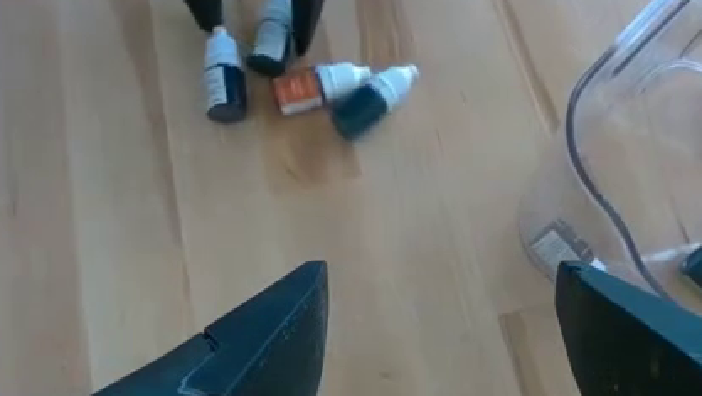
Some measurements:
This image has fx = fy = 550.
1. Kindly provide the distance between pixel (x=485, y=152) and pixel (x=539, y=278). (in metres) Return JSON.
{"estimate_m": 0.066}
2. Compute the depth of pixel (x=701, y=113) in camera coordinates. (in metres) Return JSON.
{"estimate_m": 0.265}
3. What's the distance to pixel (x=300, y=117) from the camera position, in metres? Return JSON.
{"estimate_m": 0.272}
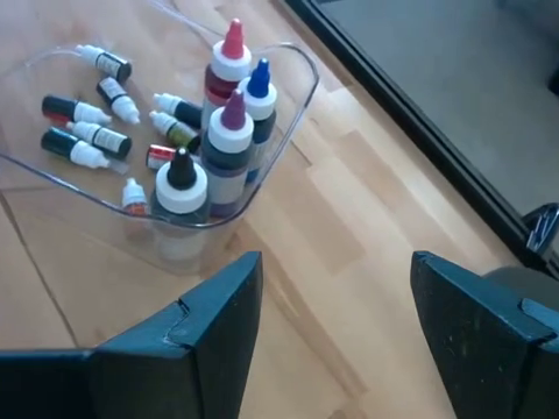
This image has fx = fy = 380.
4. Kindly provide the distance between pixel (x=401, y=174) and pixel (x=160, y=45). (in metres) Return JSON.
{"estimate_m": 0.278}
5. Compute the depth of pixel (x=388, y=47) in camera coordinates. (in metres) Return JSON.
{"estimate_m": 2.015}
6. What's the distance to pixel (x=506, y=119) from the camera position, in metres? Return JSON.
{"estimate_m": 1.950}
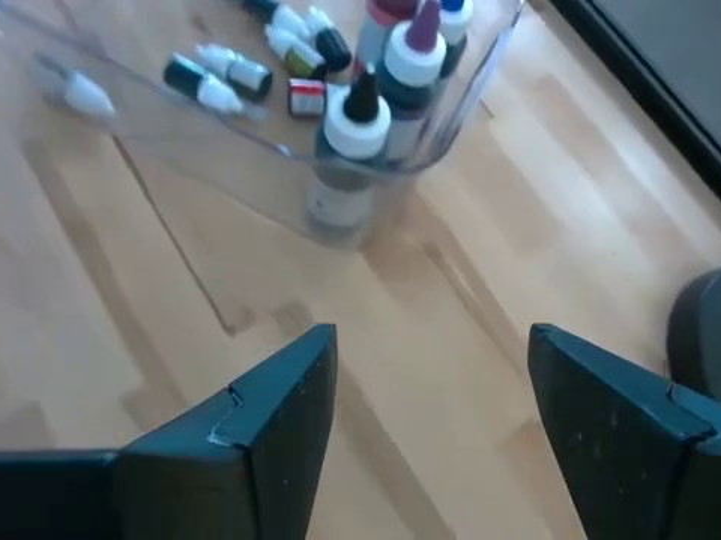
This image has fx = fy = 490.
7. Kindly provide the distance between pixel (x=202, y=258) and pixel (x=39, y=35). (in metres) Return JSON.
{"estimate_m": 0.130}
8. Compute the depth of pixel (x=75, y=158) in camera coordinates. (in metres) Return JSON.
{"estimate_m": 0.284}
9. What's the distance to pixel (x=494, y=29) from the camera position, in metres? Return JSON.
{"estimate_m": 0.379}
